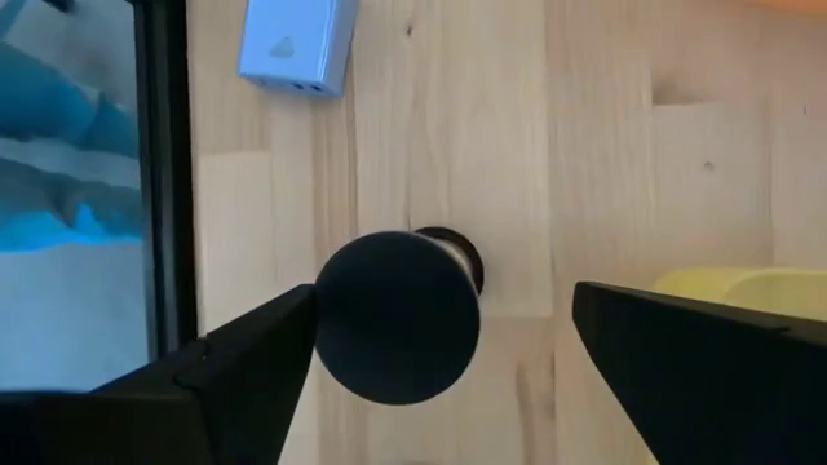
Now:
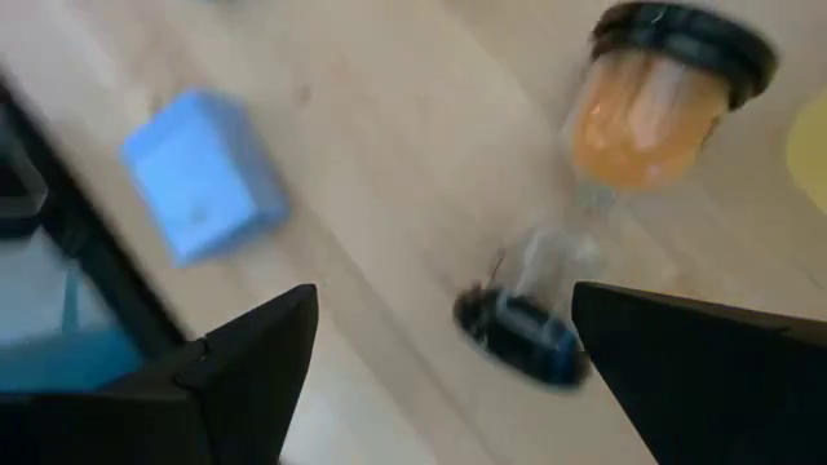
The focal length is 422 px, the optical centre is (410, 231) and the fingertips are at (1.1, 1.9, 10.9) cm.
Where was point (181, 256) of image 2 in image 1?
[239, 71]
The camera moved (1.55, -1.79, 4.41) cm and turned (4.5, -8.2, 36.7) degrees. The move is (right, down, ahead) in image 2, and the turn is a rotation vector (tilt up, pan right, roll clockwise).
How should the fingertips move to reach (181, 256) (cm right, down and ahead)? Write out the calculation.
In image 1: (239, 71)
Lens distortion: small
Corrected for the turn = (239, 71) rotated by (-4.5, 8.2, -36.7) degrees = (258, 219)
Disparity in x = 258 - 181 = 77 px
Pixels from centre = 258 - 410 = -152 px
Depth = (focal length · move right - pixels from centre · move ahead) / disparity = (422 · 1.55 - (-152) · 4.41) / 77 = (654.1 - (-670.32)) / 77 = 1324.42 / 77 = 17.2 cm
Right of the camera = (x - centre x) · depth / focal length = (181 - 410) · 17.2 / 422 = -9.3 cm
Down from the camera = (y - centre y) · depth / focal length = (256 - 231) · 17.2 / 422 = 1.0 cm
Offset = (right, down, depth) - fingertips = (-9.3, 1.0, 17.2) - (1.1, 1.9, 10.9) = (-10.4, -0.9, 6.3) cm
Is that point where the fingertips would close? no
